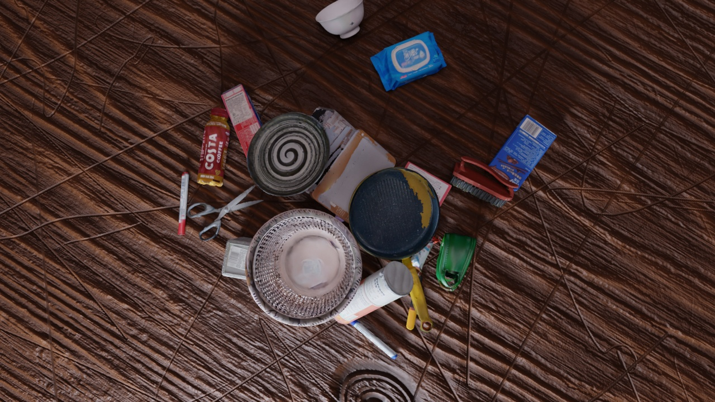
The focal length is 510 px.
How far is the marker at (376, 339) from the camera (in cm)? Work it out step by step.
Edge pixels: (352, 321), (396, 358)
True size across the line of sight ~ 12.9 cm
Size in pixels = sqrt((396 - 352)**2 + (358 - 321)**2) = 57 px
Distance = focal length * true size / size in pixels = 510 * 12.9 / 57 = 115.4 cm
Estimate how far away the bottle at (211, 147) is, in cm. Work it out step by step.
Edge pixels: (219, 107), (209, 185)
True size across the line of sight ~ 17.9 cm
Size in pixels = sqrt((219 - 209)**2 + (185 - 107)**2) = 79 px
Distance = focal length * true size / size in pixels = 510 * 17.9 / 79 = 115.6 cm
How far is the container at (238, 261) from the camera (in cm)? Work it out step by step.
Edge pixels: (239, 237), (233, 278)
True size across the line of sight ~ 9.1 cm
Size in pixels = sqrt((239 - 233)**2 + (278 - 237)**2) = 41 px
Distance = focal length * true size / size in pixels = 510 * 9.1 / 41 = 113.2 cm
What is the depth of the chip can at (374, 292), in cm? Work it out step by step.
Edge pixels: (334, 318), (413, 280)
True size across the line of sight ~ 18.2 cm
Size in pixels = sqrt((413 - 334)**2 + (318 - 280)**2) = 88 px
Distance = focal length * true size / size in pixels = 510 * 18.2 / 88 = 105.5 cm
